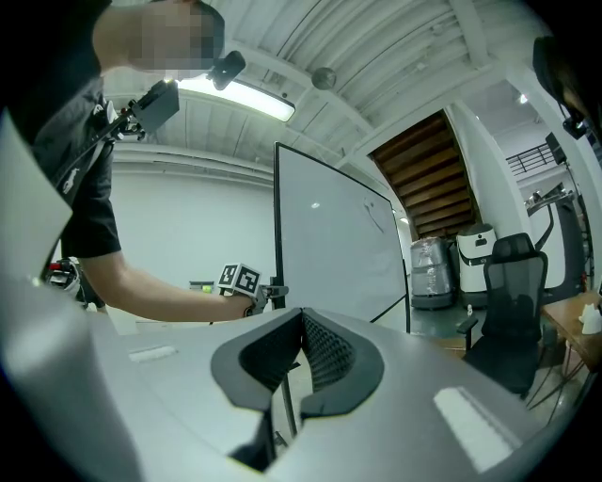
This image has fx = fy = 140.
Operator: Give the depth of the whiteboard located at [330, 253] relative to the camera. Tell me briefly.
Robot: The whiteboard located at [330, 253] appears at a camera distance of 592 millimeters.
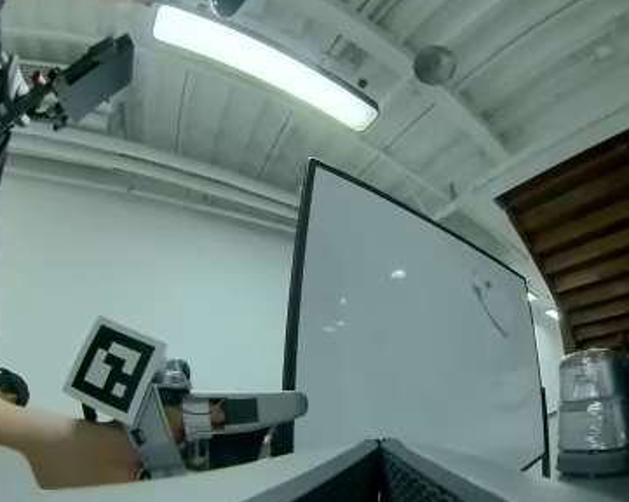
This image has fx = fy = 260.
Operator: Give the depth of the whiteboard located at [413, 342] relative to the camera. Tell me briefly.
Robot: The whiteboard located at [413, 342] appears at a camera distance of 596 millimeters.
